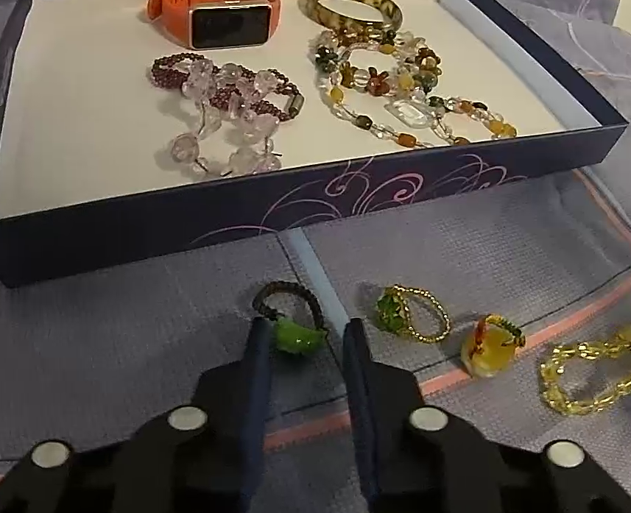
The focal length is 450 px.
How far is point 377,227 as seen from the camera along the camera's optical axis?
164mm

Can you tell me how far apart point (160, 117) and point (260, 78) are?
0.162 ft

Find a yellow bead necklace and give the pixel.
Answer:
(596, 372)

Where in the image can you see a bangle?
[350, 4]

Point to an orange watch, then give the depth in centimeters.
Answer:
(220, 15), 19.4 centimeters

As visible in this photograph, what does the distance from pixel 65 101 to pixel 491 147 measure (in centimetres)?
17.9

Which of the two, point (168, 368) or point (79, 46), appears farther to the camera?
point (79, 46)

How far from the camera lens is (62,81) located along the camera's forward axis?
0.175 meters

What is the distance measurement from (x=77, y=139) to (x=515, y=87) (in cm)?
24.5

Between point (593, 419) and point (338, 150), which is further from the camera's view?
point (338, 150)

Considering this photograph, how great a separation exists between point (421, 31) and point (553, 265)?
0.180 metres

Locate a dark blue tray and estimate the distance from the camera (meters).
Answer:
[227,232], 0.142 meters

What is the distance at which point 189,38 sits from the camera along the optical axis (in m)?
0.199

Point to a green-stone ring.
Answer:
(290, 327)

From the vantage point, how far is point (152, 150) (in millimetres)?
162

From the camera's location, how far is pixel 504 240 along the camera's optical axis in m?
0.172

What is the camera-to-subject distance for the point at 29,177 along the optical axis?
14.3cm

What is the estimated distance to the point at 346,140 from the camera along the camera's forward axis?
0.186 meters

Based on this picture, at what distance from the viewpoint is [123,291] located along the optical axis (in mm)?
130

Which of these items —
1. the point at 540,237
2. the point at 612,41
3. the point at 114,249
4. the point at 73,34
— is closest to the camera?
the point at 114,249

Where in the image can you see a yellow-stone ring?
(489, 346)

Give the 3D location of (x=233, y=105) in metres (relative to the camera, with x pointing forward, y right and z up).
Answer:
(0.183, -0.035, 0.064)

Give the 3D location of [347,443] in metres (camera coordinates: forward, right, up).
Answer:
(0.118, 0.009, -0.052)
